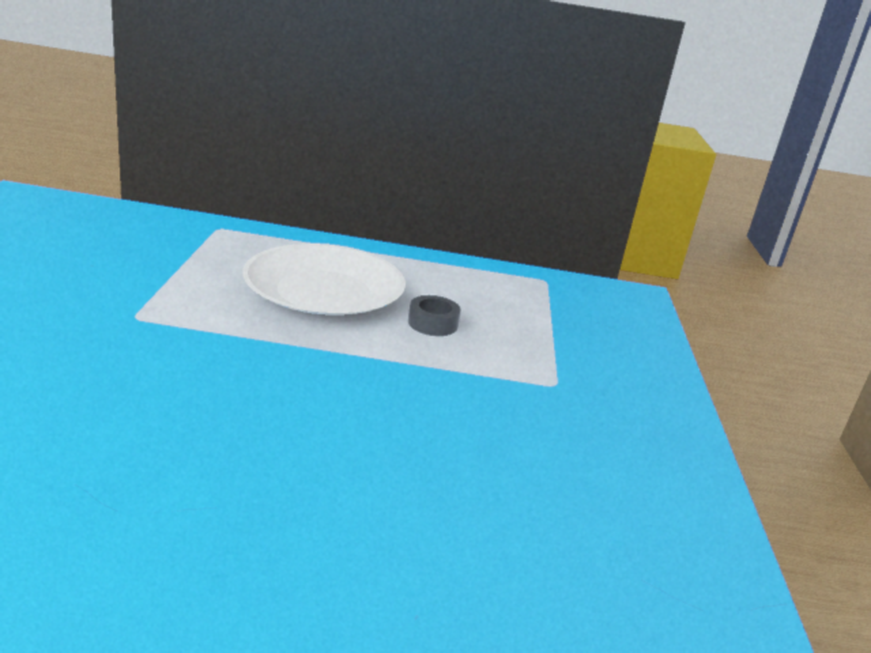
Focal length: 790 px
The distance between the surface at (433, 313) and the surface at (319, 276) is 5.1 inches.
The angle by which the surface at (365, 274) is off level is 24 deg.
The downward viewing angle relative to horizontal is 28 deg.
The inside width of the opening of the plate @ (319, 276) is 5.8 inches.
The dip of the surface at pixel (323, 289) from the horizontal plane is 0 deg.
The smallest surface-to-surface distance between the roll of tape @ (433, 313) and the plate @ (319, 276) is 0.5 inches.
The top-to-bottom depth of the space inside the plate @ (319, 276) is 0.6 inches.
